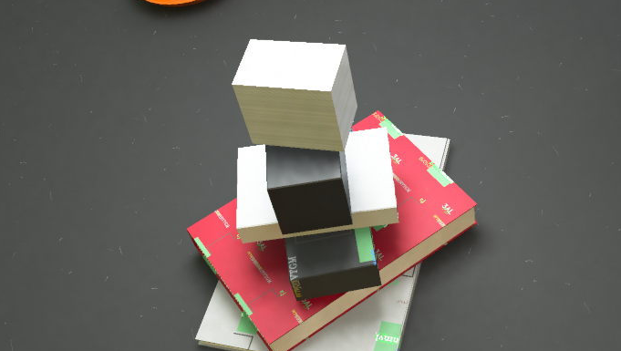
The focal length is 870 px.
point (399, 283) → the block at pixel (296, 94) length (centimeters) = 20.7
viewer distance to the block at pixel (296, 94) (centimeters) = 59.2
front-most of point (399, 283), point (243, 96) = point (243, 96)
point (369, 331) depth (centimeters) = 69.5
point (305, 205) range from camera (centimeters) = 63.8
